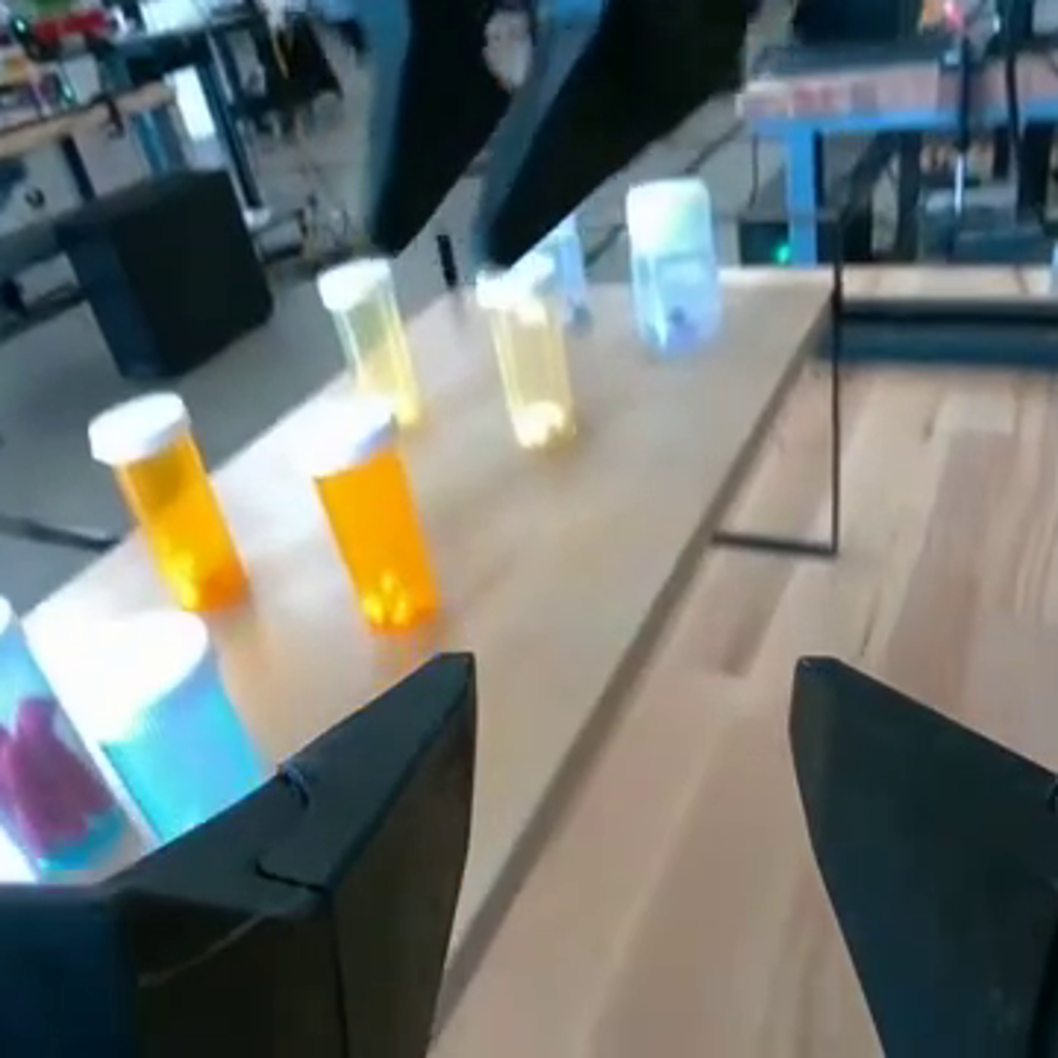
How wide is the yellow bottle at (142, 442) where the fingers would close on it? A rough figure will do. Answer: around 22 mm
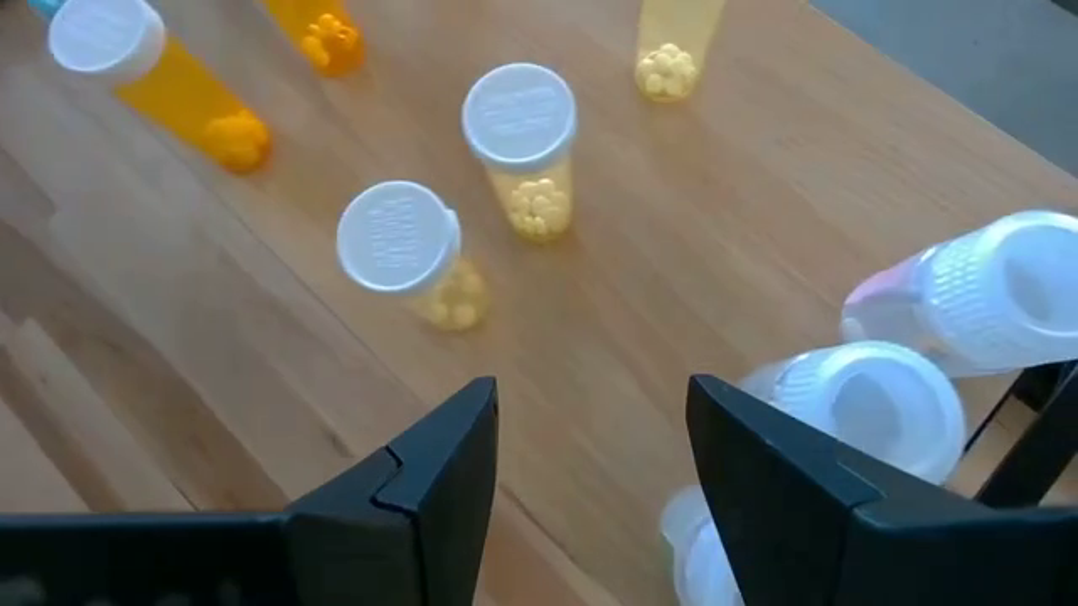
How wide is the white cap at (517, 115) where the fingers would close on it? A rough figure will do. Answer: around 26 mm
